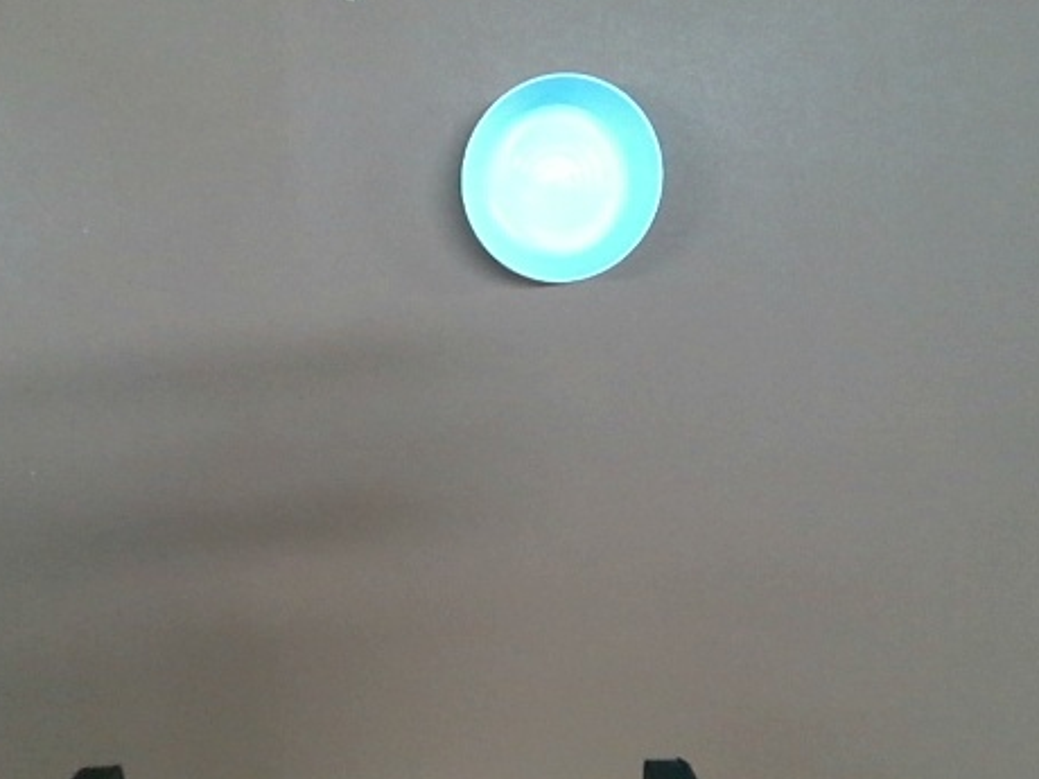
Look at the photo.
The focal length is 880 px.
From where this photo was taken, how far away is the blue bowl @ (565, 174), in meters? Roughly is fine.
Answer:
Somewhere near 0.55 meters.
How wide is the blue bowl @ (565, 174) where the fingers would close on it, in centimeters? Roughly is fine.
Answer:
12 centimeters or so.
